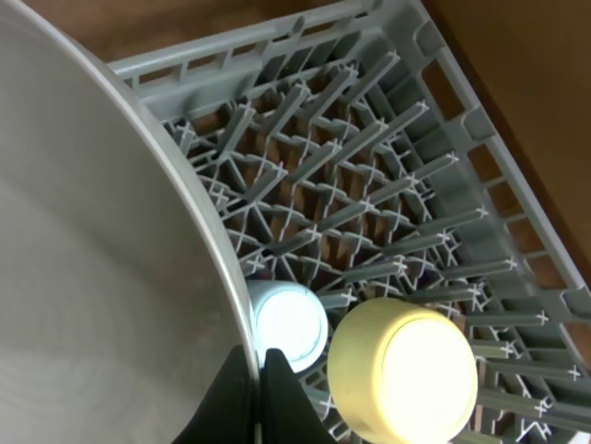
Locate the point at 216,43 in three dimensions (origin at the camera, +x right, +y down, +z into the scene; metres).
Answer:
(-0.060, -0.134, 0.295)

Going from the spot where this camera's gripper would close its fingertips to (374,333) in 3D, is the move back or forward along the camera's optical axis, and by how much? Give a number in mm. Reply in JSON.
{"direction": "forward", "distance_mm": 213}

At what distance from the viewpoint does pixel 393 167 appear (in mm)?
451

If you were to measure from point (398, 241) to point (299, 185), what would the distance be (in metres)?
0.11

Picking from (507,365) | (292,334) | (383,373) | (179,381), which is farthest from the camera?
(507,365)

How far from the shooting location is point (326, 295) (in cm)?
31.8

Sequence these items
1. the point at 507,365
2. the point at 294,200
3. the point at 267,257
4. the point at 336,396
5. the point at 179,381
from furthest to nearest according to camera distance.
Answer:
the point at 507,365 → the point at 294,200 → the point at 267,257 → the point at 336,396 → the point at 179,381

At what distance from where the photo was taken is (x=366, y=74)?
403mm

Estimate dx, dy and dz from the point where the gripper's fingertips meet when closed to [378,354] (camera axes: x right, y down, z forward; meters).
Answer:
(0.069, 0.061, 0.201)

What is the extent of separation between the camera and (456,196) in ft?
1.45

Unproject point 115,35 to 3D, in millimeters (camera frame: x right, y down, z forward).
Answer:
(-173, -180, 366)

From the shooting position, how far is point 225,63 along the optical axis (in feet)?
1.09

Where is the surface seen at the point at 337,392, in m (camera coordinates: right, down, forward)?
(0.032, 0.133, 0.316)

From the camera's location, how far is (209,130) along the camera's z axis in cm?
37.8

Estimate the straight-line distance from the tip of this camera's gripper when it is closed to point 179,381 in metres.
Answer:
0.03

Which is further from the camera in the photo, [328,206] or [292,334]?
[328,206]

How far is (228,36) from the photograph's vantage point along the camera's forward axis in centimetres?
30.1

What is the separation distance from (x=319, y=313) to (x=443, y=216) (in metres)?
0.25

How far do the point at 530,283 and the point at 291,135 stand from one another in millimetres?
283

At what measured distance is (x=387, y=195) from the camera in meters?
0.38

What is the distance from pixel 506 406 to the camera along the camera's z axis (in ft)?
1.20

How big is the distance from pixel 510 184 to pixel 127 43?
1.277 ft

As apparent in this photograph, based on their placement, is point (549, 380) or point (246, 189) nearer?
point (246, 189)

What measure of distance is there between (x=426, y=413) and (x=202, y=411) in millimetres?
281

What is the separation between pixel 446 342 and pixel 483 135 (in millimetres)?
204

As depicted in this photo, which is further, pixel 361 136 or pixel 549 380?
pixel 549 380

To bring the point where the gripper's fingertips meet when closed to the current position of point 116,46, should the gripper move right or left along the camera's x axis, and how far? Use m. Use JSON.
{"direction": "left", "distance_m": 0.161}
